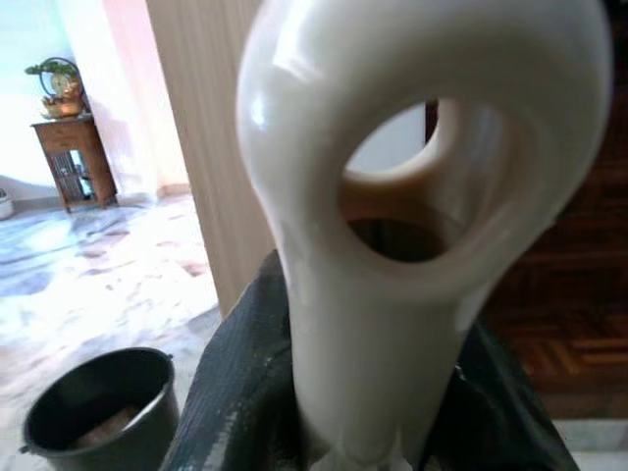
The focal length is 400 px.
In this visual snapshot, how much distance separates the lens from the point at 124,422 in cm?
84.2

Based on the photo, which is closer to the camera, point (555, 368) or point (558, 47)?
point (558, 47)

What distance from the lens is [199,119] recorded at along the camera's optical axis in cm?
100.0

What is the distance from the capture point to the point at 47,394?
772mm

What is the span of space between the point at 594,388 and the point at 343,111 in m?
0.950

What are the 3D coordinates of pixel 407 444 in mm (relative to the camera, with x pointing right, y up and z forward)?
(13, -32, 59)

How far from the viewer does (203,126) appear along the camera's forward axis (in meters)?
1.005

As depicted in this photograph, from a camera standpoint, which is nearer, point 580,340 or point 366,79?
point 366,79

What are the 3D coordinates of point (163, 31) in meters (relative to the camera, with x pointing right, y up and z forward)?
(-0.362, 0.473, 0.928)

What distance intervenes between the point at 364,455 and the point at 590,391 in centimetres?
92.4

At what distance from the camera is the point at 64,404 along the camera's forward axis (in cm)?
79.5

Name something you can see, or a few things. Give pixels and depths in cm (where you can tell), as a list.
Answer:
- broom handle (412, 196)
- black pot (99, 413): 84.6 cm

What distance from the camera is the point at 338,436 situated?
0.058 m

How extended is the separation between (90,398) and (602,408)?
40.87 inches

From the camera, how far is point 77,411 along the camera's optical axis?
0.812m

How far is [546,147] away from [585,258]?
100.4 centimetres

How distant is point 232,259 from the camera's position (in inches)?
45.43
